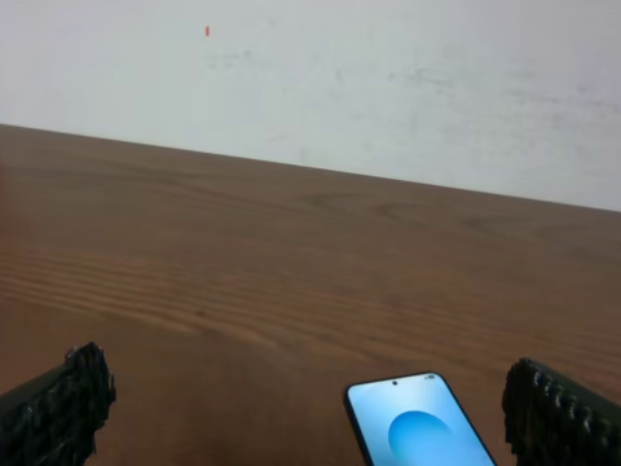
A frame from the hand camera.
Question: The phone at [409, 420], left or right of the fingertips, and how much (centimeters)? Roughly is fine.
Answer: right: 7 centimeters

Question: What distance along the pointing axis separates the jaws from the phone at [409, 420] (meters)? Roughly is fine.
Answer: 0.12 meters

